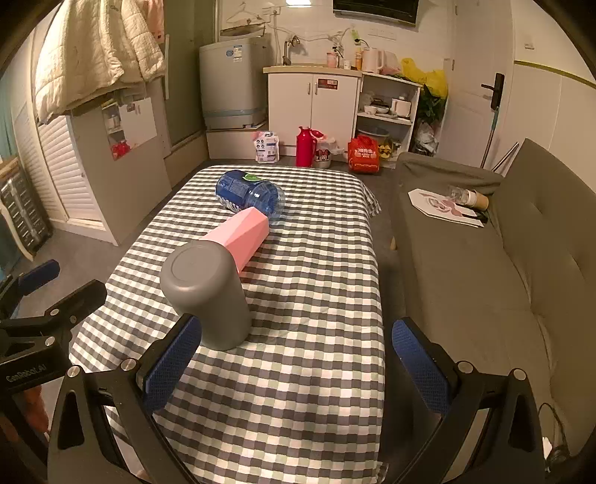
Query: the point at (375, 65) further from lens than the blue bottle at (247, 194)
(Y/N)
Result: Y
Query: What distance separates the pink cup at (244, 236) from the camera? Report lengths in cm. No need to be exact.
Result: 27
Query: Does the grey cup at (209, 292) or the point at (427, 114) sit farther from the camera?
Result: point at (427, 114)
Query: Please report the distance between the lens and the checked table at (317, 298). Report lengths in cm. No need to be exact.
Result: 27
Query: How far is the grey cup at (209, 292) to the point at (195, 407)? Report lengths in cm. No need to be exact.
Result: 13
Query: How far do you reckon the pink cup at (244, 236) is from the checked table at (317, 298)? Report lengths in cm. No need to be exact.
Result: 11
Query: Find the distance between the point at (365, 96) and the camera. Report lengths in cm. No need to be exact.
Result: 155
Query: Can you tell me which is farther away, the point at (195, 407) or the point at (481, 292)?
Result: point at (481, 292)
